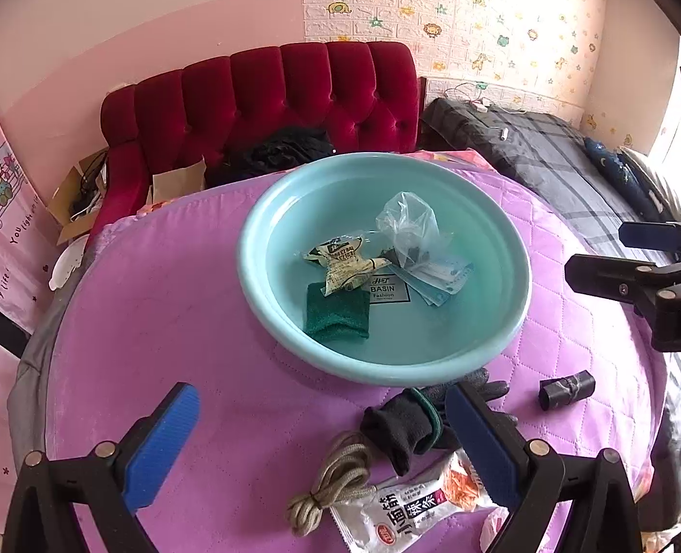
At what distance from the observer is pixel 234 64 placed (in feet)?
2.712

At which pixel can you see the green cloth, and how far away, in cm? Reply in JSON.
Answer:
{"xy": [336, 313], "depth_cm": 30.2}

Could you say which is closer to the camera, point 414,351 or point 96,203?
point 414,351

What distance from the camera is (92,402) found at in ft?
0.742

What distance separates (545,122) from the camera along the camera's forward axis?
1.278 meters

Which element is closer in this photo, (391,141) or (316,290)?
(316,290)

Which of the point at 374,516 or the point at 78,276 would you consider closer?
the point at 374,516

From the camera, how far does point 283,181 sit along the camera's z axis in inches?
11.97

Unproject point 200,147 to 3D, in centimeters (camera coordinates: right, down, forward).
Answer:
(-50.0, -48.4, 93.4)

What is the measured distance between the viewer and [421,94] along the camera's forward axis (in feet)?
3.944

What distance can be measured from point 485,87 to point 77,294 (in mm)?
1792

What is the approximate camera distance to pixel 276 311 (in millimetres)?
211

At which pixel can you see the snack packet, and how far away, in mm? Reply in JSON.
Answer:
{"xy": [415, 506], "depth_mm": 180}

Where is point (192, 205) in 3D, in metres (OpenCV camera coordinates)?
(-0.230, -0.116, 0.420)

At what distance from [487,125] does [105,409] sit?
1491 millimetres

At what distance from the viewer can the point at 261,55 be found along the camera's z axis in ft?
2.751

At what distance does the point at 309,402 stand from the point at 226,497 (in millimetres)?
123

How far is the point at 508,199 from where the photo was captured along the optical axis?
1.441 ft

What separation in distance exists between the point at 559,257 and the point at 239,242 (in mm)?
437
